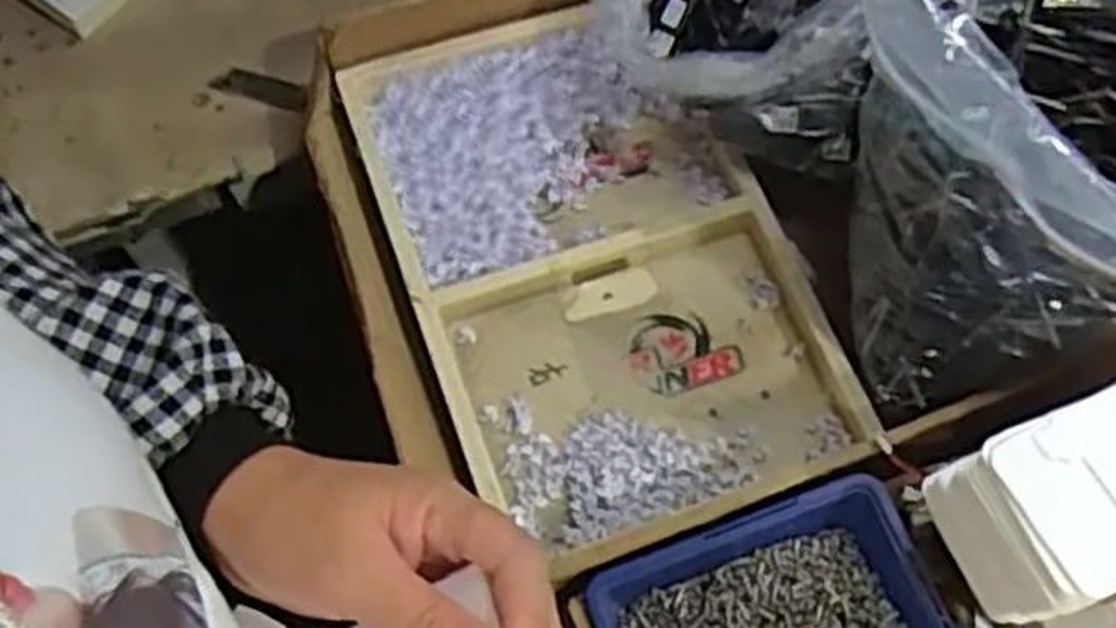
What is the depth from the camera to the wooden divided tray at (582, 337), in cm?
57.5
